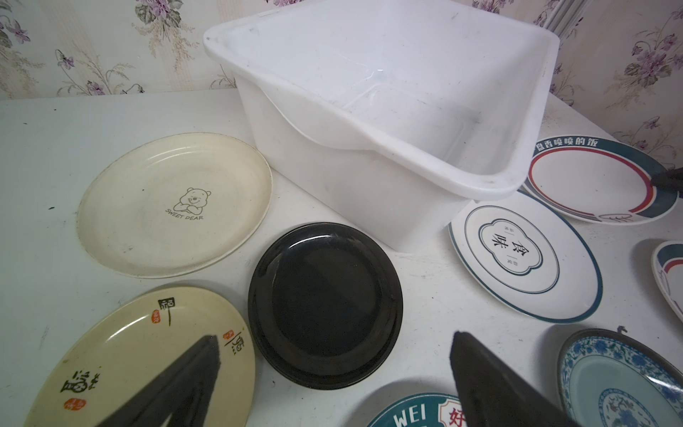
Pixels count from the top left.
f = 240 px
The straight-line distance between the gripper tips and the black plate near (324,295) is 0.16 m.
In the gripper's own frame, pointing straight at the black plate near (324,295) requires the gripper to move down.
